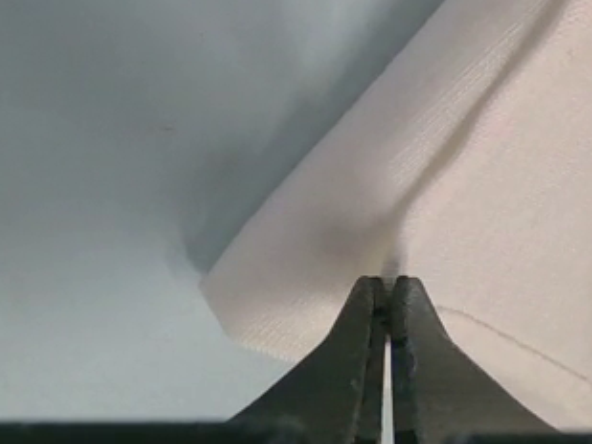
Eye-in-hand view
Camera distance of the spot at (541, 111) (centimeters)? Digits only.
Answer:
16.5
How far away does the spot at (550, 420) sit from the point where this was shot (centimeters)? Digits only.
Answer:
24.4
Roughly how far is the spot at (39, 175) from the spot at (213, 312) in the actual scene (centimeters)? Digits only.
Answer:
5.3
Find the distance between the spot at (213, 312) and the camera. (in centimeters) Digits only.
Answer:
17.8
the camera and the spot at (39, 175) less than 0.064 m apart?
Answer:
no
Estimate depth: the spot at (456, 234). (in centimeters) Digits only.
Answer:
17.6
